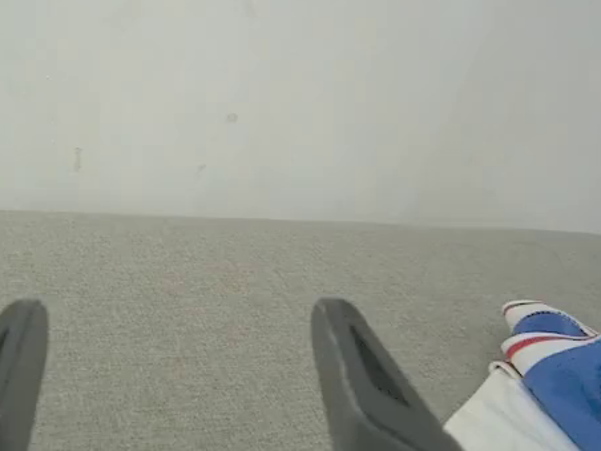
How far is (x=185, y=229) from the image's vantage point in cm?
42.5

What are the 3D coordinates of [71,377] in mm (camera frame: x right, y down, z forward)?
(-93, 62, 253)

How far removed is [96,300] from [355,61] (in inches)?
13.88

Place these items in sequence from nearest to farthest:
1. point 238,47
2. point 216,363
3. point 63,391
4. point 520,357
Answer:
point 63,391 → point 216,363 → point 520,357 → point 238,47

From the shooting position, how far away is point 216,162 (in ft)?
1.866

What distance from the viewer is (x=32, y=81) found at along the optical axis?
464mm

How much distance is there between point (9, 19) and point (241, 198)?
25.3 centimetres

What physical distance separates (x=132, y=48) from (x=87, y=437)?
0.336m

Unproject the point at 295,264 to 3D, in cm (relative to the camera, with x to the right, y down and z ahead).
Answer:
(-0.5, 2.5, 41.0)

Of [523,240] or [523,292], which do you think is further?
[523,240]

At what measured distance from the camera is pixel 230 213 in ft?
1.989

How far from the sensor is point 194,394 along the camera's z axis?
0.266m

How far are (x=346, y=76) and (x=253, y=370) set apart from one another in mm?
352

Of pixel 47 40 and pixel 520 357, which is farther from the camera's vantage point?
pixel 47 40

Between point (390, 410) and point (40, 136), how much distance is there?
0.468 m

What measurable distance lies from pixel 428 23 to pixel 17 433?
567mm

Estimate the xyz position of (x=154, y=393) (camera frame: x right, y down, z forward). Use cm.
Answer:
(-5.9, 6.9, 25.9)

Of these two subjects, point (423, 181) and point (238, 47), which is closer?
point (238, 47)

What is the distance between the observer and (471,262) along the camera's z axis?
19.41 inches

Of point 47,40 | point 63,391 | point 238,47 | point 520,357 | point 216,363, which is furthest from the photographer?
point 238,47

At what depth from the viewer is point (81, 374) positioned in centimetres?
25.7

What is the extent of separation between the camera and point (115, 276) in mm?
338

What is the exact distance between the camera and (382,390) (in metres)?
0.088
